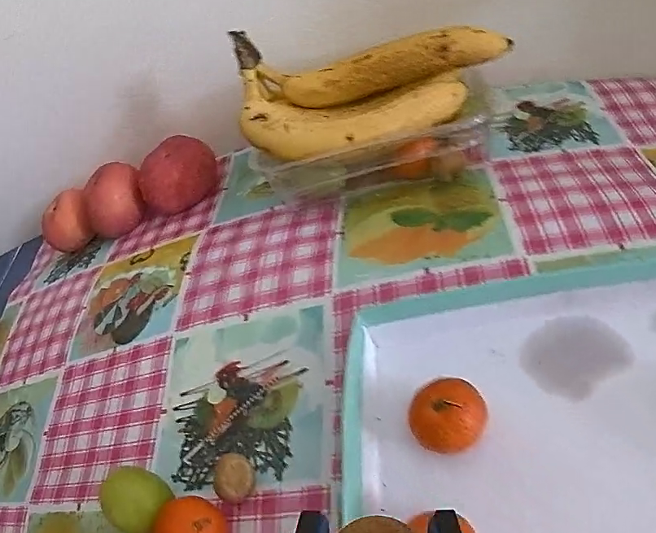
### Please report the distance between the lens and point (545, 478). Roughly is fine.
approximately 20 cm

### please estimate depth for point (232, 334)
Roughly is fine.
approximately 33 cm

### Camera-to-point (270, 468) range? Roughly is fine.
approximately 26 cm

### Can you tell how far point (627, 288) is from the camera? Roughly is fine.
approximately 24 cm

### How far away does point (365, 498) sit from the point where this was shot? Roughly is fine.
approximately 22 cm

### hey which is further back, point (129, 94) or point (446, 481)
point (129, 94)

